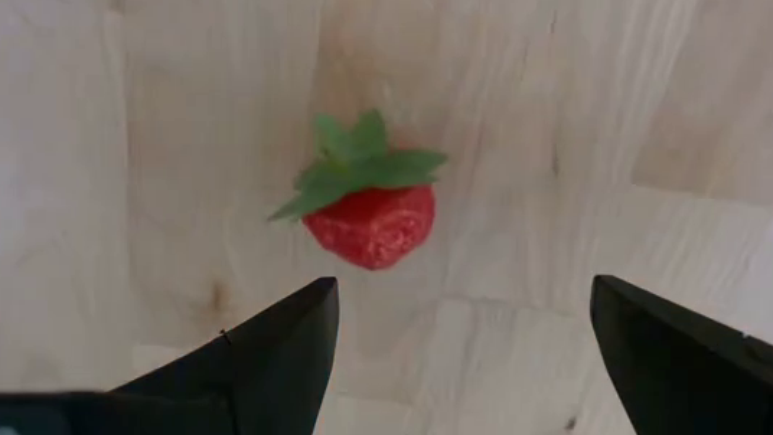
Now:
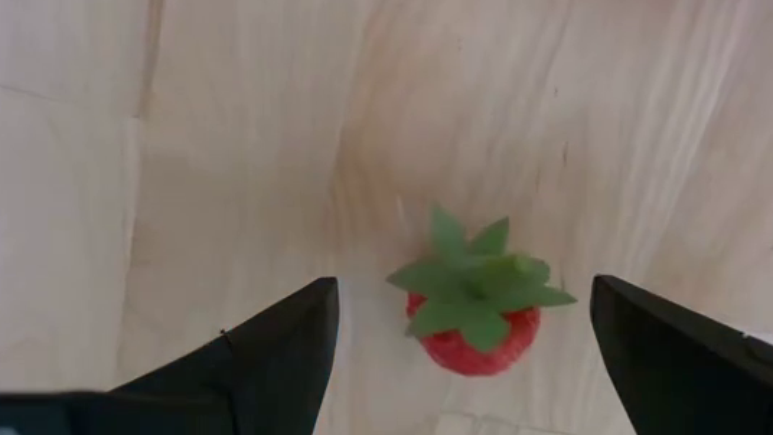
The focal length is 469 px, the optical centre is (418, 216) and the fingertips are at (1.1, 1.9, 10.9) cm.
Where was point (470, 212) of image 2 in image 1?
[459, 90]
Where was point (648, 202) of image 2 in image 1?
[641, 72]
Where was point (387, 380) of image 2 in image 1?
[385, 274]
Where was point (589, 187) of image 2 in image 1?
[579, 57]
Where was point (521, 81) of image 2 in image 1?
out of view
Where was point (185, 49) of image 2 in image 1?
out of view
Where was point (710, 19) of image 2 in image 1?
out of view
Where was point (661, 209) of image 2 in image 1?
[655, 79]
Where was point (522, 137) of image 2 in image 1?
[507, 8]
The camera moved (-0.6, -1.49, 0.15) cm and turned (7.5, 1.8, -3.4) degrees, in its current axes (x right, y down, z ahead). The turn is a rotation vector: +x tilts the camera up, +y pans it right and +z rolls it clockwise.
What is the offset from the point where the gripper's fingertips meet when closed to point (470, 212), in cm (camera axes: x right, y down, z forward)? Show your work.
In image 1: (459, 90)
Lens distortion: small
With the camera's turn undone = (459, 90) rotated by (-7.5, -1.8, 3.4) degrees = (449, 156)
Shift in y = 156 - 212 = -56 px
Pixels from centre = 156 - 216 = -60 px
Depth = (focal length * move down - pixels from centre * move ahead) / shift = (469 * (-1.49) - (-60) * 0.15) / (-56) = (-698.81 - (-9)) / (-56) = -689.81 / (-56) = 12.3 cm
Right of the camera = (x - centre x) * depth / focal length = (470 - 418) * 12.3 / 469 = 1.4 cm
Down from the camera = (y - centre y) * depth / focal length = (212 - 216) * 12.3 / 469 = -0.1 cm
Offset = (right, down, depth) - fingertips = (1.4, -0.1, 12.3) - (1.1, 1.9, 10.9) = (0.3, -2.0, 1.4) cm
Between the fingers? no
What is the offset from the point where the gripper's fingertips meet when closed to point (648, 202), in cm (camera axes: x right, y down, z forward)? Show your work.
In image 1: (641, 72)
Lens distortion: small
With the camera's turn undone = (641, 72) rotated by (-7.5, -1.8, 3.4) degrees = (623, 151)
Shift in y = 151 - 202 = -51 px
Pixels from centre = 151 - 216 = -65 px
Depth = (focal length * move down - pixels from centre * move ahead) / shift = (469 * (-1.49) - (-65) * 0.15) / (-51) = (-698.81 - (-9.75)) / (-51) = -689.06 / (-51) = 13.5 cm
Right of the camera = (x - centre x) * depth / focal length = (648 - 418) * 13.5 / 469 = 6.6 cm
Down from the camera = (y - centre y) * depth / focal length = (202 - 216) * 13.5 / 469 = -0.4 cm
Offset = (right, down, depth) - fingertips = (6.6, -0.4, 13.5) - (1.1, 1.9, 10.9) = (5.5, -2.3, 2.6) cm
Between the fingers? no
